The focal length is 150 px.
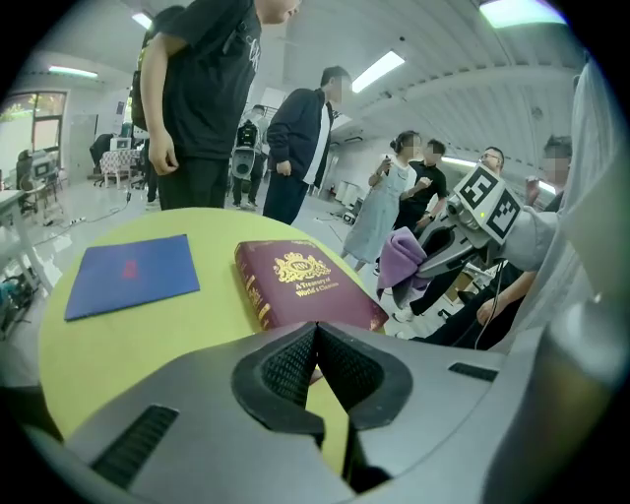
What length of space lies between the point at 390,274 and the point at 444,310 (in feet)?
10.064

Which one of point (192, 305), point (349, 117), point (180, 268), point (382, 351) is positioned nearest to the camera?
point (382, 351)

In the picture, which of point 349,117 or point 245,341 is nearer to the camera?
point 245,341

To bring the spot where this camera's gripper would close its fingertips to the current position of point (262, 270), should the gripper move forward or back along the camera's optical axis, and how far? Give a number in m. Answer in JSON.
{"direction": "forward", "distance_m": 0.096}

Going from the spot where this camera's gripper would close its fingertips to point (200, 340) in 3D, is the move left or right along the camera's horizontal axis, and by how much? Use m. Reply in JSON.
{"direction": "left", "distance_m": 0.141}

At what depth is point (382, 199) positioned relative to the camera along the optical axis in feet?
3.737

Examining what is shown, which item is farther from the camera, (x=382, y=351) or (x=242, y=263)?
(x=242, y=263)

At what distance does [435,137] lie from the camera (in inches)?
99.05

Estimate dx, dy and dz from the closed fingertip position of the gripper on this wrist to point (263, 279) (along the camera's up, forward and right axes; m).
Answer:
(0.013, 0.083, -0.078)

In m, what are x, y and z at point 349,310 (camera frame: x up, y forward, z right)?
(-0.086, 0.196, 0.049)

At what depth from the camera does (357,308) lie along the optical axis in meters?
0.204

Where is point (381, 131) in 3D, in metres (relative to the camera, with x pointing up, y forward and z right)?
(3.552, 3.558, 1.999)

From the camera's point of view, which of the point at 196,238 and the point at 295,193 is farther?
the point at 295,193

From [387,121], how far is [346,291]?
15.480 feet

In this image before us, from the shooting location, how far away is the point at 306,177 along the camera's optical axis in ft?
3.472

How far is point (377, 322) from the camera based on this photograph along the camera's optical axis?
0.630 feet

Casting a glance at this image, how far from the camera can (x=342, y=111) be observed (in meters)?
3.276

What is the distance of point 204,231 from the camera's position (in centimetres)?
30.3

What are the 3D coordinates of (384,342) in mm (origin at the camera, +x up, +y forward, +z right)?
(-50, 69, 38)

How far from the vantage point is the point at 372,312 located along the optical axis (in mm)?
205

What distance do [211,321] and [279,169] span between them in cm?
98.4

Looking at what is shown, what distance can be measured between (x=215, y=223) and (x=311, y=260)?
283mm

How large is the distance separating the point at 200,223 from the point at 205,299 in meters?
0.243

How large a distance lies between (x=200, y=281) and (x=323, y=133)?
1226mm

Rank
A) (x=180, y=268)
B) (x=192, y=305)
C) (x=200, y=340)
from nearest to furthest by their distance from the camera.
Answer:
(x=200, y=340)
(x=192, y=305)
(x=180, y=268)

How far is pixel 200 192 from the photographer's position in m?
0.550

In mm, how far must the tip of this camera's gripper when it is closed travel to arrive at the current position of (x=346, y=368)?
43
